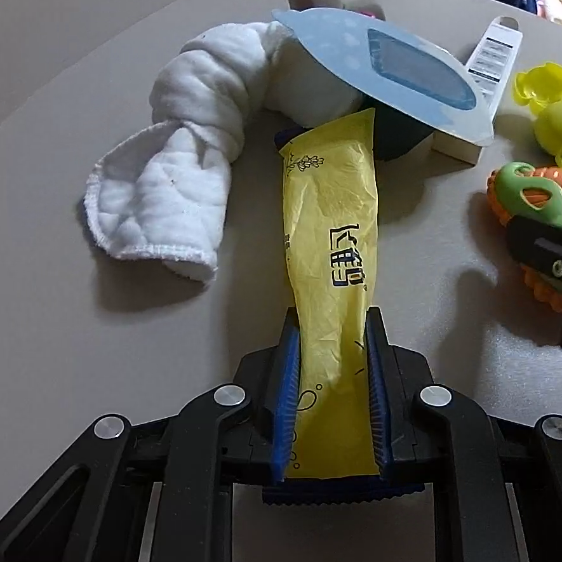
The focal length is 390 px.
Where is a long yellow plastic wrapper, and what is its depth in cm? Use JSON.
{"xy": [331, 203], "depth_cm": 13.0}
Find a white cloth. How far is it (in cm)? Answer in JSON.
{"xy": [155, 200], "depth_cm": 13.5}
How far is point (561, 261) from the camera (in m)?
0.112
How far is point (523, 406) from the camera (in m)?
0.121
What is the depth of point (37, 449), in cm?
10.0
